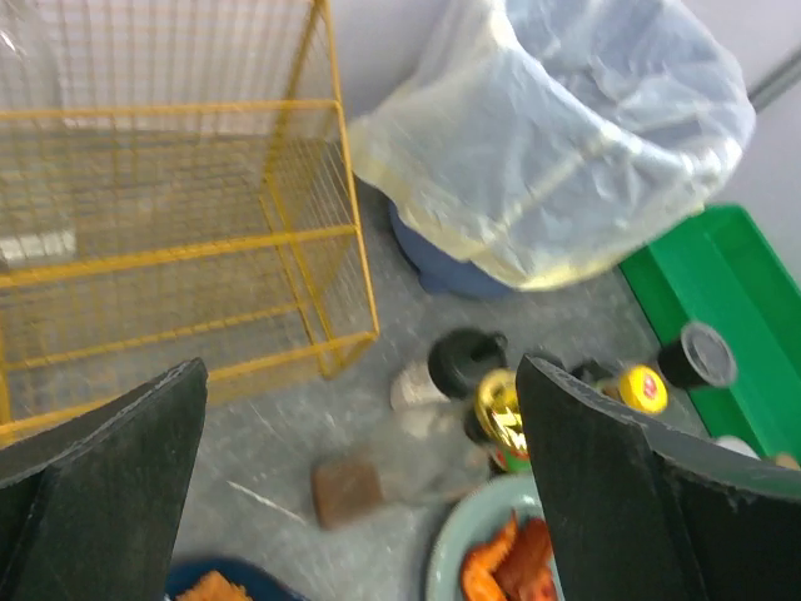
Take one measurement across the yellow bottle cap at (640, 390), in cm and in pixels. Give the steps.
Physical size ≈ 3.4 cm
Edge pixels: (618, 390), (666, 390)
Apparent size = 666 − 618 = 48 px
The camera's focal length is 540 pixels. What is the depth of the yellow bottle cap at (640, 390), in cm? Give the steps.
Distance = focal length × physical size ÷ apparent size = 540 × 3.4 ÷ 48 = 38.2 cm
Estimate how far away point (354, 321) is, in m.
0.540
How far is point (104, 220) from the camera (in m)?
0.495
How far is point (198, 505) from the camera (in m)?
0.417
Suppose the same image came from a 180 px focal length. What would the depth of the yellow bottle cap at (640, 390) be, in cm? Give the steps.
Distance = focal length × physical size ÷ apparent size = 180 × 3.4 ÷ 48 = 12.8 cm
